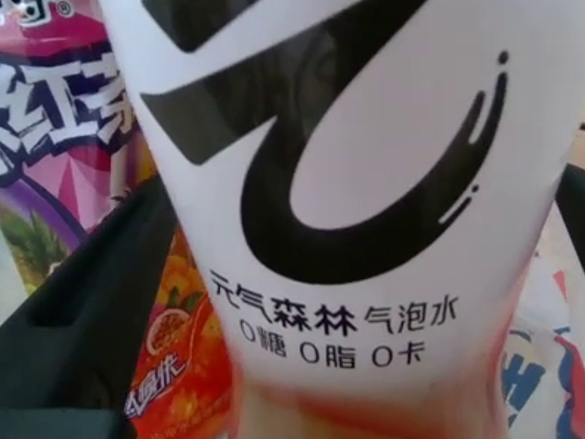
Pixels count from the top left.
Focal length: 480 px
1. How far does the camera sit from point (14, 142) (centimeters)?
9.6 cm
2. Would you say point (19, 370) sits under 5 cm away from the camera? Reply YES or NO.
NO
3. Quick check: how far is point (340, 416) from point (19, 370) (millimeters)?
49 mm
